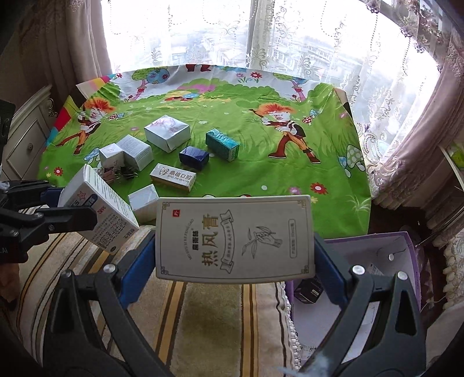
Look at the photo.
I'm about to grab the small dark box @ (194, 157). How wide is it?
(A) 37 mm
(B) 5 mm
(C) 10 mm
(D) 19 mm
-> A
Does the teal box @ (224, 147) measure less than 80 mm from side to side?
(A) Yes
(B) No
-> A
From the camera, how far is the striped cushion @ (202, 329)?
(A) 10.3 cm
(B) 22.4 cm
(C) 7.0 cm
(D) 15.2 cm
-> A
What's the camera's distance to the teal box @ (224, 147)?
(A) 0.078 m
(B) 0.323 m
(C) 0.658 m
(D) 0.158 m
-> B
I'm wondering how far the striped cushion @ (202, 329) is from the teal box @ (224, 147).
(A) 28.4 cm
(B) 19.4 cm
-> A
